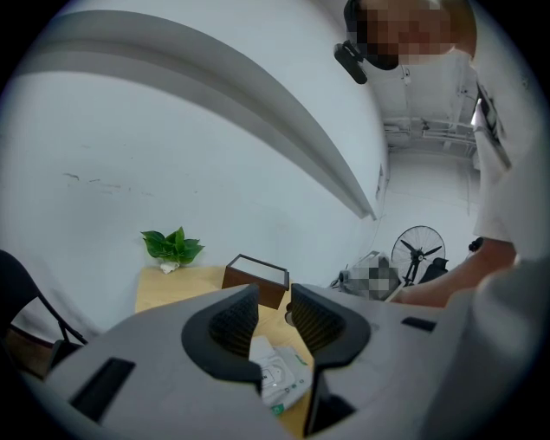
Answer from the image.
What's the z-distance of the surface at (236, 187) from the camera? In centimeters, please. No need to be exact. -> 52
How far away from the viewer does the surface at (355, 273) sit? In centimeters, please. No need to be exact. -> 19
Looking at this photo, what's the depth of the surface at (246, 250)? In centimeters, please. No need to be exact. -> 63
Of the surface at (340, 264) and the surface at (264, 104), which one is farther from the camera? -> surface at (340, 264)
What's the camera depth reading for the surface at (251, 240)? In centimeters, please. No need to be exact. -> 64
